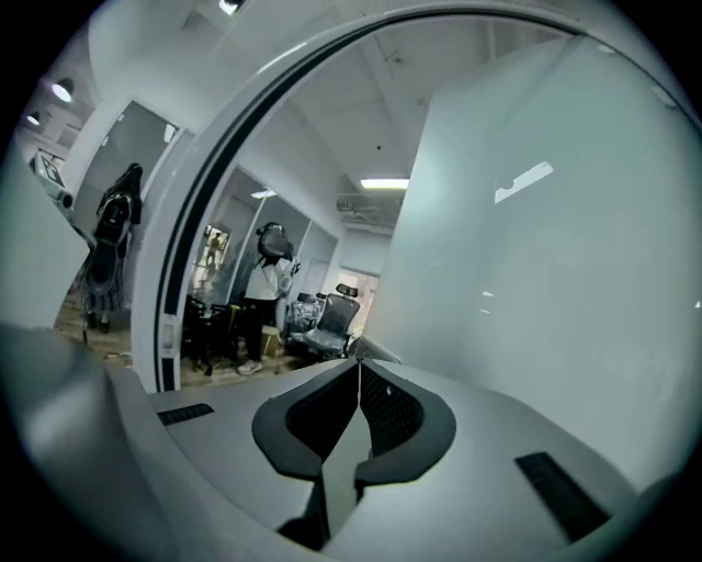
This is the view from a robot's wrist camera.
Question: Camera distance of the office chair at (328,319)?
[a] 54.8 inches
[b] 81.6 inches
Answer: [b] 81.6 inches

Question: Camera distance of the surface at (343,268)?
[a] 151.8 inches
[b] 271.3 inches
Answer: [a] 151.8 inches

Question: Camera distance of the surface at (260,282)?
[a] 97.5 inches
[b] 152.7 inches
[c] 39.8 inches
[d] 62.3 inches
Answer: [d] 62.3 inches

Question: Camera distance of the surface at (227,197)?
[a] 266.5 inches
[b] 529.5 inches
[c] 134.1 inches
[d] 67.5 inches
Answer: [d] 67.5 inches

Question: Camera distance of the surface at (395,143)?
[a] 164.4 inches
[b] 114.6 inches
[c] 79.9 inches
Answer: [c] 79.9 inches

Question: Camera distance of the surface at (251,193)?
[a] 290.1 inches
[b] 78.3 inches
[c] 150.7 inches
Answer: [b] 78.3 inches

